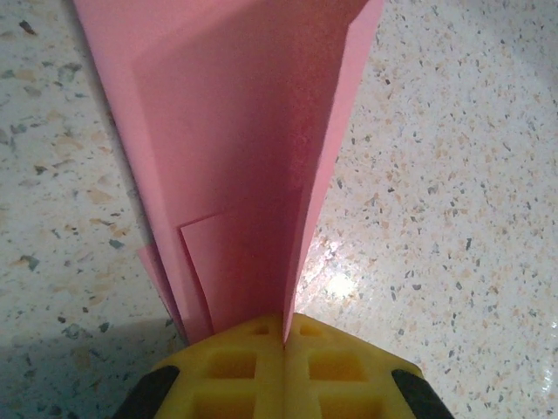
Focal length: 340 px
**Question:** How do I reposition the tool tip sideways and up or down so it's aimed at the salmon-pink paper sheet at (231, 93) in millimeters?
**Answer:** left: 14mm and up: 59mm

**Question:** What's the approach-axis offset to the salmon-pink paper sheet from the fingertips in millimeters?
**Answer:** 27mm

